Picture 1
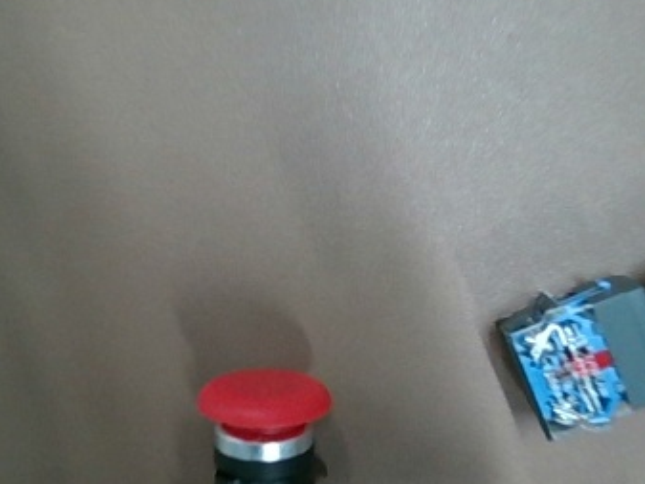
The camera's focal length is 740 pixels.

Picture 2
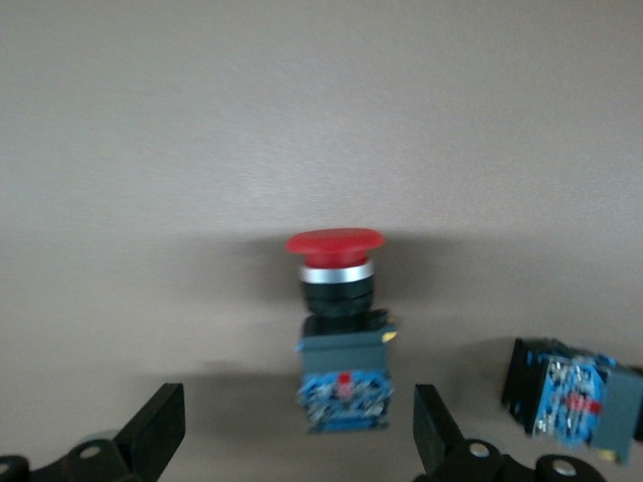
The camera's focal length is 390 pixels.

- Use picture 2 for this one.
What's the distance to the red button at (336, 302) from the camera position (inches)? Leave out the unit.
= 5.9
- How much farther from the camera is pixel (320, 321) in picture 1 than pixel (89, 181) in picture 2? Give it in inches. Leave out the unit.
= 2.3
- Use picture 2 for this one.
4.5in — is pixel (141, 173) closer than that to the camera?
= No
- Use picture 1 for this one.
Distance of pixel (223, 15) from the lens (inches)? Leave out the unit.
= 8.9
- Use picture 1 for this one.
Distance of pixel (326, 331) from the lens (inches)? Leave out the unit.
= 9.1
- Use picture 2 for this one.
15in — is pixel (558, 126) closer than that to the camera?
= Yes
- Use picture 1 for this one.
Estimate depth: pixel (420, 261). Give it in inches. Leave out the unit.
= 8.9
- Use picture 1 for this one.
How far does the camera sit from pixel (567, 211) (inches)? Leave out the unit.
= 8.8
